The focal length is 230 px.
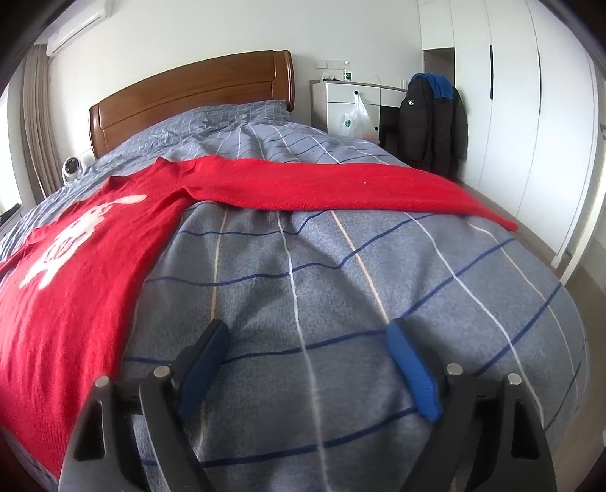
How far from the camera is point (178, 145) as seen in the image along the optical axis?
691mm

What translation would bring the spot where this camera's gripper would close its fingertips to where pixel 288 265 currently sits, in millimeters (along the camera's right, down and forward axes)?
(-12, -33, 12)

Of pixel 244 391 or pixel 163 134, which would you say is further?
pixel 163 134

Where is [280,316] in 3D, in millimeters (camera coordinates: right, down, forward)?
(-13, 27, 109)

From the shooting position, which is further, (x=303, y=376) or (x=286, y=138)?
(x=286, y=138)

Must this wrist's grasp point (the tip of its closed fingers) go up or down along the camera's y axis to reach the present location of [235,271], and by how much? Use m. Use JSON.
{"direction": "up", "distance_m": 0.030}

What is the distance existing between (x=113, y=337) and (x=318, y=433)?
0.109m

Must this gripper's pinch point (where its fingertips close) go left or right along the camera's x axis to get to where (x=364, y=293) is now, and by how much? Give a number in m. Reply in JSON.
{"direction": "right", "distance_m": 0.027}

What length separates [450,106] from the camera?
116.1 cm

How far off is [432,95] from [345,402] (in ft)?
6.025

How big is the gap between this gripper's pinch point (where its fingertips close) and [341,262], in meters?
0.040

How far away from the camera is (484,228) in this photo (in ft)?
0.416

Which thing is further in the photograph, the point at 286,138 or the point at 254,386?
the point at 286,138

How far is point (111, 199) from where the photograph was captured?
0.876 feet

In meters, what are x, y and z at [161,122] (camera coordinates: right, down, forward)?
(-0.976, -0.923, 1.139)

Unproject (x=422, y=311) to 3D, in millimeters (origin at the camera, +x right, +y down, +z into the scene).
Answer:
(49, 22, 88)

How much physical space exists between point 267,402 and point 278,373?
0.013m

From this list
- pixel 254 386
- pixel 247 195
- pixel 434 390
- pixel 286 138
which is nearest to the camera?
pixel 434 390

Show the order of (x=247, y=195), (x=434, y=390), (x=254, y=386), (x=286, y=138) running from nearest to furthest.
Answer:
(x=434, y=390), (x=254, y=386), (x=247, y=195), (x=286, y=138)

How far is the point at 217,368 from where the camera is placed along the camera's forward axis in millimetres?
82

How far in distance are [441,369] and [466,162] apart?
6.640 feet

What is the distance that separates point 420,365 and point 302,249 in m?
0.106

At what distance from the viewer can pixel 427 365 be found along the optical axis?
6.5 centimetres

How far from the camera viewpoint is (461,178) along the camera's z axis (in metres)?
1.538

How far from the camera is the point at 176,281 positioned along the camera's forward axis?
0.124 meters

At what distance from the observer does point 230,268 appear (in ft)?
0.447

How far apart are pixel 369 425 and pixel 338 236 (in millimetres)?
115
